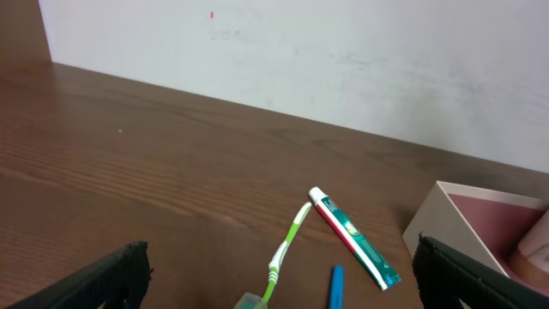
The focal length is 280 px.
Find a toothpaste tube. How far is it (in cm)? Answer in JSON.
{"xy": [383, 275], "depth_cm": 29.0}
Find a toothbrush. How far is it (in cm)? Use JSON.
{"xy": [275, 264], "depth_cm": 27.7}
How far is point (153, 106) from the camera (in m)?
0.530
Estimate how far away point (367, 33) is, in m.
0.524
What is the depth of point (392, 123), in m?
0.606
